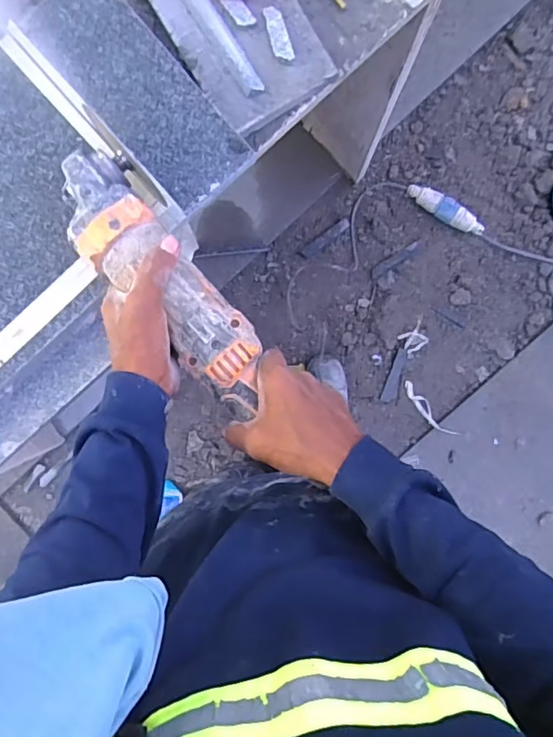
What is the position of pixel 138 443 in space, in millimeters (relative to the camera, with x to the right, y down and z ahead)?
(-105, 56, 415)

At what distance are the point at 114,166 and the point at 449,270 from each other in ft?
3.247

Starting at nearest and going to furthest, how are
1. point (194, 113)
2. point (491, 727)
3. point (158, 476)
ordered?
point (491, 727) → point (158, 476) → point (194, 113)

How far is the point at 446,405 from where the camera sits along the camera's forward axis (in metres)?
1.314

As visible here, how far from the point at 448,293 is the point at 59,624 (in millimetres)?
1196

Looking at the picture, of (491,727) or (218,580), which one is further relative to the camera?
(218,580)

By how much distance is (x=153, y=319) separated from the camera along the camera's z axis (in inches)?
17.14

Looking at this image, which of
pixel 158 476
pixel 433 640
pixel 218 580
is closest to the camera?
pixel 433 640

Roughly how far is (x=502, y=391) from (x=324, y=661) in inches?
44.69

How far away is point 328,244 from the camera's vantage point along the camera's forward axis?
4.283 ft

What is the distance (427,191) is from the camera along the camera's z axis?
1.243m

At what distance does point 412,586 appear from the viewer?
1.236ft

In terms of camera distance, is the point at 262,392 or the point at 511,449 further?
the point at 511,449

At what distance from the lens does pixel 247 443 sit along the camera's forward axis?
1.440 feet

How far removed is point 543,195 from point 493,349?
1.212 ft

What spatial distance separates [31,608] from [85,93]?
0.472 m

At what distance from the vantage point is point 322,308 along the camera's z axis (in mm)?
1333

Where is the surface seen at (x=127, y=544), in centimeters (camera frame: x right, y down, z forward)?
(-11.2, 13.2, 41.1)

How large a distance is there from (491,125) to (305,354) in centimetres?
68.3

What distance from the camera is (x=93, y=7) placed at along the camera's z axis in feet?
1.717

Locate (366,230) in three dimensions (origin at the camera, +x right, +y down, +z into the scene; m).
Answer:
(0.212, -0.327, 1.299)

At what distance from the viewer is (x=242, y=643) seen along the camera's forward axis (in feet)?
1.031

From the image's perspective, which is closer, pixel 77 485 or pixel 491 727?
pixel 491 727
